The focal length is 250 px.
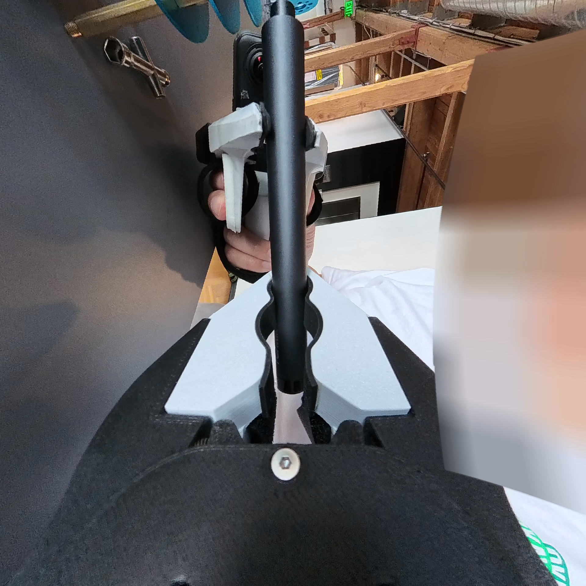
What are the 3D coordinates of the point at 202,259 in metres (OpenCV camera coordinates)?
(-0.070, -0.026, 0.189)

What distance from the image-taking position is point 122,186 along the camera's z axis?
0.12 m

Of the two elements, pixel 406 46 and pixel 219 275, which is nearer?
pixel 219 275

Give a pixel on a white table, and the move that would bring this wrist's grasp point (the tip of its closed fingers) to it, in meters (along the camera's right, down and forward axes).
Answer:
[374, 241], offset (1.021, -0.635, 2.932)

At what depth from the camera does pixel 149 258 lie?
0.434ft

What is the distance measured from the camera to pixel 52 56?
3.70 inches

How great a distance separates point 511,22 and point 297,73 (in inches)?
156.98

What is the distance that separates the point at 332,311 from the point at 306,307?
0.01 metres

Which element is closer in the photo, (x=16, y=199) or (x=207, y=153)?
(x=16, y=199)

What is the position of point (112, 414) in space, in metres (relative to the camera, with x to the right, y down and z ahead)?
(-0.047, 0.031, 0.064)

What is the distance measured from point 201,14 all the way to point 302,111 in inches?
3.07

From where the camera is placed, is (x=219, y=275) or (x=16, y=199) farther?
(x=219, y=275)

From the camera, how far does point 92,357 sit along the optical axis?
95mm

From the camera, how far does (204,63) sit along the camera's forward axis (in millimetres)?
240

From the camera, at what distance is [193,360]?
0.08m

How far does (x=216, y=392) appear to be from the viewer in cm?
6.9

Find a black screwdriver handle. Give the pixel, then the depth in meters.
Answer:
(285, 164), 0.097 meters

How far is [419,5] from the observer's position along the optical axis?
4209mm

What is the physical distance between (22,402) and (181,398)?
0.05 metres
